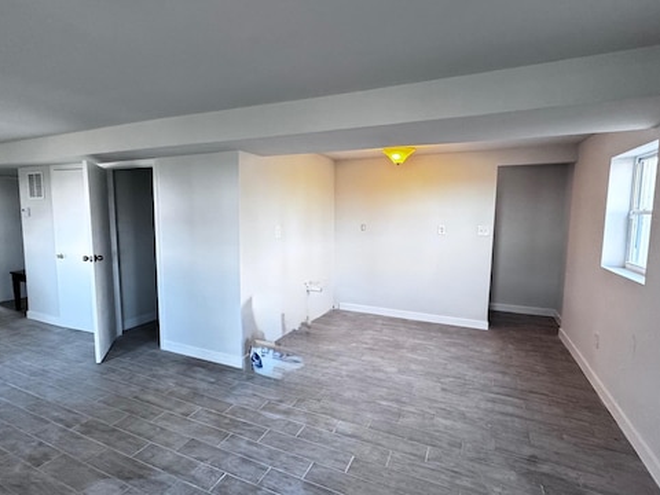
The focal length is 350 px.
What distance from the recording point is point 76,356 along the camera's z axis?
11.6 feet

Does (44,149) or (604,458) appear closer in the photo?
(604,458)

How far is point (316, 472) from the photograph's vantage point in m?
2.07

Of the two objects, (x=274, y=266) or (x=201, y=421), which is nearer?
(x=201, y=421)

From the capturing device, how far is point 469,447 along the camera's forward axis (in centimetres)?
234

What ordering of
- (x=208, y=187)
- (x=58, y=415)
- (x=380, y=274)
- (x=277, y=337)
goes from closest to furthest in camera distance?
1. (x=58, y=415)
2. (x=208, y=187)
3. (x=277, y=337)
4. (x=380, y=274)

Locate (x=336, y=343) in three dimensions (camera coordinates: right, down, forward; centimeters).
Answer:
(6, 113, 412)

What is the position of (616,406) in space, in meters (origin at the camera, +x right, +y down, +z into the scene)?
(2.09, 1.17, 2.72)

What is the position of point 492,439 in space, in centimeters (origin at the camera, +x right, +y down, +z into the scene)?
(109, 129, 243)

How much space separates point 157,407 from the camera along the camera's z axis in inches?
105

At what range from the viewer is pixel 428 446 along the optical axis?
2.34 metres

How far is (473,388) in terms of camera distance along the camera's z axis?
123 inches

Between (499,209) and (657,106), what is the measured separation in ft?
11.9

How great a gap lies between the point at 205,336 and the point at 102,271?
1.28m

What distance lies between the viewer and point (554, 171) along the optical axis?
5224 millimetres

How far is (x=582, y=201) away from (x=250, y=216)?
11.4ft

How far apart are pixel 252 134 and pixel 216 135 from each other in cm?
33

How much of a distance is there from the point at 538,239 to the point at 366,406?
4.04 m

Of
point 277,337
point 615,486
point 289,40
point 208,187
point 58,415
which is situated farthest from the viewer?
point 277,337

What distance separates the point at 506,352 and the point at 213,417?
3093 millimetres

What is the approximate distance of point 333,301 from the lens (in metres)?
5.54

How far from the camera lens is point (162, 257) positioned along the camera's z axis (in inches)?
146

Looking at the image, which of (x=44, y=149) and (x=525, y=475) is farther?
(x=44, y=149)
